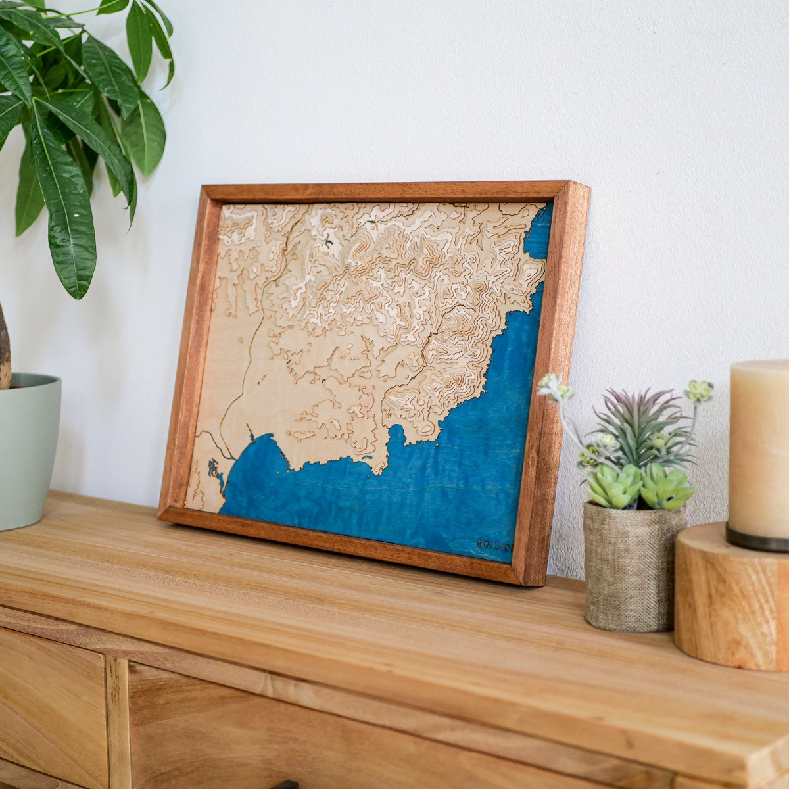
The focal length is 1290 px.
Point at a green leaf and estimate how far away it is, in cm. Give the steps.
Position in the image: (66, 210)
Endpoints: (35, 106), (81, 297)
Span in the image = sqrt((81 - 35)^2 + (297 - 106)^2) = 196 px
Physical span: about 15.9 cm
Depth = focal length * physical span / span in the image = 1290 * 15.9 / 196 = 104.6 cm
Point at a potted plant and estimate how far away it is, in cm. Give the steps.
Position in the image: (632, 500)
Endpoints: (632, 632), (634, 395)
Span in the image = sqrt((634 - 632)^2 + (632 - 395)^2) = 237 px
Physical span: about 16.1 cm
Depth = focal length * physical span / span in the image = 1290 * 16.1 / 237 = 87.6 cm
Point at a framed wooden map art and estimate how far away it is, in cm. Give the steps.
Position in the image: (377, 370)
Endpoints: (166, 465), (579, 275)
Span in the image = sqrt((579 - 166)^2 + (465 - 275)^2) = 455 px
Physical span: about 36.2 cm
Depth = focal length * physical span / span in the image = 1290 * 36.2 / 455 = 102.6 cm
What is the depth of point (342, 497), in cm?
103.3
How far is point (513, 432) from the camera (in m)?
0.970
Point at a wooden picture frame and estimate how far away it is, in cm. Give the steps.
Position in the image: (544, 358)
Endpoints: (175, 395), (573, 329)
Span in the image = sqrt((573 - 175)^2 + (395 - 329)^2) = 403 px
Physical span: about 31.1 cm
Depth = focal length * physical span / span in the image = 1290 * 31.1 / 403 = 99.6 cm
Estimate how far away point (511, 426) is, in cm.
97.2
